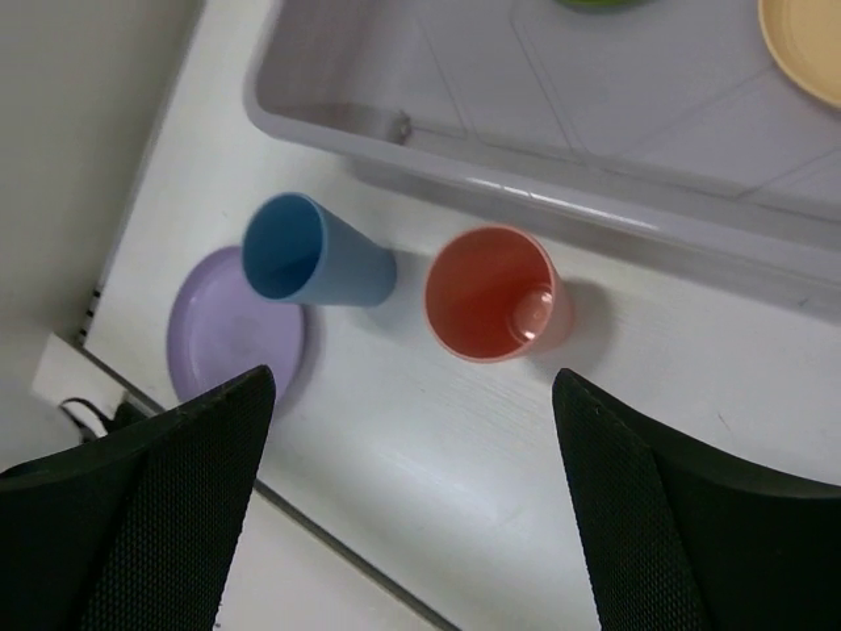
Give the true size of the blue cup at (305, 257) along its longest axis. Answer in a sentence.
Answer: It's about 12.8 cm long.
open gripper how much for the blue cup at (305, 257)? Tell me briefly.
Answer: Approximately 7.6 cm.
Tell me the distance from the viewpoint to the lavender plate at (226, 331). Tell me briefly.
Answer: Close to 58.0 cm.
